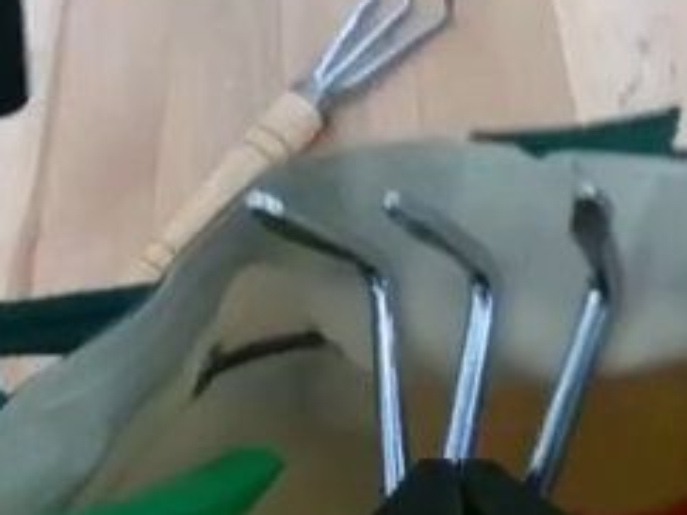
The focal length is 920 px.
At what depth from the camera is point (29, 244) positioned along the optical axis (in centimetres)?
33.0

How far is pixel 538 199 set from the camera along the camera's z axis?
11.9 cm

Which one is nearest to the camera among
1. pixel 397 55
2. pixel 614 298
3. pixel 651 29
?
pixel 614 298

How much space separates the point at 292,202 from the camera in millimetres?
123

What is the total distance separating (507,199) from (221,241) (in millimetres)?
39

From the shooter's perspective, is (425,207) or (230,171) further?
(230,171)

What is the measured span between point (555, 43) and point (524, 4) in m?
0.022

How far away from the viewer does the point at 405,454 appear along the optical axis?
121 millimetres

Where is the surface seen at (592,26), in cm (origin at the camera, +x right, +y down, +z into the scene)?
(7.8, -7.1, 29.1)

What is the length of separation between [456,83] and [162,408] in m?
0.198

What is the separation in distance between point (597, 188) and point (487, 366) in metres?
0.027

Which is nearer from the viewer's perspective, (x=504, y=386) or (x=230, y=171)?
(x=504, y=386)

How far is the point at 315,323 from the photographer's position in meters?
0.130

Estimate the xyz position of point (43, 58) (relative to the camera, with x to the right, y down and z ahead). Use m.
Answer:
(-0.123, -0.081, 0.384)

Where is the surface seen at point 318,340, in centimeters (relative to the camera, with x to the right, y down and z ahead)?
(-0.4, 1.2, 13.1)

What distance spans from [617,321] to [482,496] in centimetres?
3.8

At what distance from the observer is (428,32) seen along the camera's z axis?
314mm

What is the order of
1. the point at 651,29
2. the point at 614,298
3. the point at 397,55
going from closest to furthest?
the point at 614,298 → the point at 651,29 → the point at 397,55

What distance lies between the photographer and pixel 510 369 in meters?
0.119

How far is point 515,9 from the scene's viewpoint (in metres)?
0.306

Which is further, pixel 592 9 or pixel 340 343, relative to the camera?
pixel 592 9

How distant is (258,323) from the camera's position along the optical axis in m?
0.130

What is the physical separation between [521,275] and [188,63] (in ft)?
0.837
